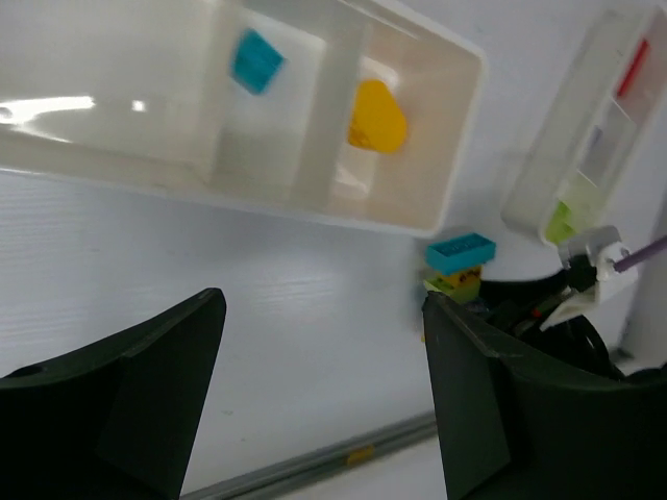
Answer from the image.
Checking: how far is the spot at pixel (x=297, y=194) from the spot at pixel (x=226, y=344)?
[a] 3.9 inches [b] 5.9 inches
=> b
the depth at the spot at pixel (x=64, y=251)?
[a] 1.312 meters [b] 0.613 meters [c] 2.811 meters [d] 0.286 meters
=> d
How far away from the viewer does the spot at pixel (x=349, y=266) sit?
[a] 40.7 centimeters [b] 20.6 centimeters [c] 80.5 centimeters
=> a
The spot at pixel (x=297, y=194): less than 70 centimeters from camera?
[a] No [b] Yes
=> b
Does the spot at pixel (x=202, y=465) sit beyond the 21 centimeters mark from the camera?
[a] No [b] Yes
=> b
